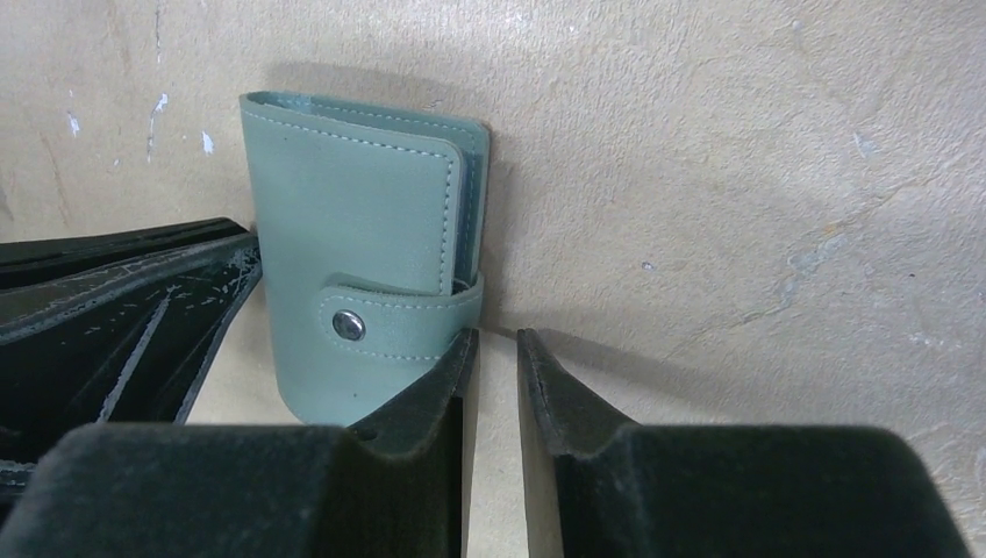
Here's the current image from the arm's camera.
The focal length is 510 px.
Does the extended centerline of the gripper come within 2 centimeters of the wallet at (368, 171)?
No

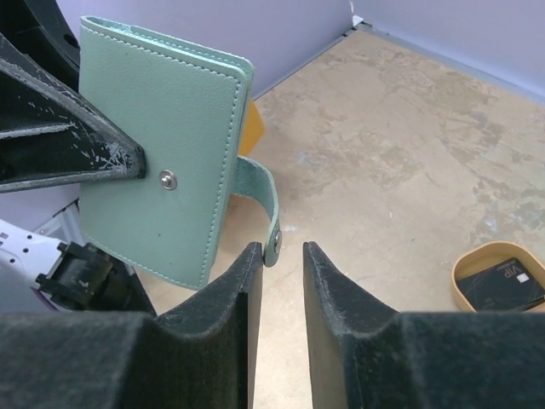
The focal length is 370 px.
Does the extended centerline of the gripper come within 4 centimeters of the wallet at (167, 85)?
No

